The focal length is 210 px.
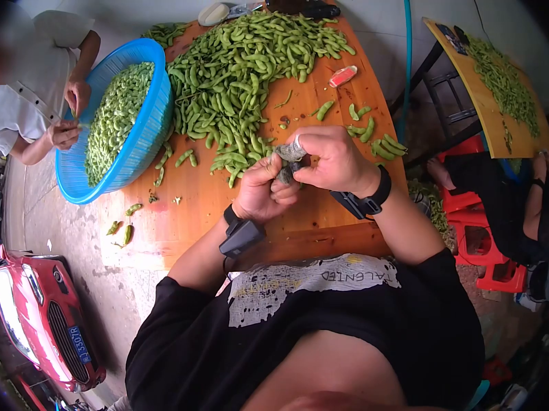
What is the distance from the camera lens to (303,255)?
377 millimetres

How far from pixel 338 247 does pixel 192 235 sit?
291mm

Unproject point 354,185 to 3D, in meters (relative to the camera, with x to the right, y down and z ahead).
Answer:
(0.100, -0.024, 0.251)

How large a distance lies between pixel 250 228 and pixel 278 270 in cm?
7.2

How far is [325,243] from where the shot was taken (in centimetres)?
37.7

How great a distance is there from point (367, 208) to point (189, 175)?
35.0 centimetres

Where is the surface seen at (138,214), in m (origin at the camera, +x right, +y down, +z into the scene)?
(-0.329, 0.023, 0.436)

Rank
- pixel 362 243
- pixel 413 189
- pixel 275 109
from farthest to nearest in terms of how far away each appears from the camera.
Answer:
pixel 413 189 → pixel 275 109 → pixel 362 243

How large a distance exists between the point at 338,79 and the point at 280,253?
1.265 feet

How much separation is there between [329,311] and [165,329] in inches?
8.09

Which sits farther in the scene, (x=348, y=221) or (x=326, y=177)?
(x=348, y=221)

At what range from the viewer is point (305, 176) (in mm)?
259

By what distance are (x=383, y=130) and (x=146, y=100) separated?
0.45m

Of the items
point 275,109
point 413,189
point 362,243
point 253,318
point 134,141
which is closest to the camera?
point 253,318

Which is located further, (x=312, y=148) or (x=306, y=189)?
(x=306, y=189)

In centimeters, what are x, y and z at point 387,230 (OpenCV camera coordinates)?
(18.0, 4.1, 29.9)

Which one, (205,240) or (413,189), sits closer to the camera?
(205,240)

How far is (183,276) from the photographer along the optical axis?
0.31 metres

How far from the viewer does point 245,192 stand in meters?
0.29

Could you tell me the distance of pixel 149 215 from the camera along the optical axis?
0.43m

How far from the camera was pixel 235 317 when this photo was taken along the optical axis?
0.22 m

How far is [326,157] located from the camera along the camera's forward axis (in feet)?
0.77

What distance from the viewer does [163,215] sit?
0.42 m
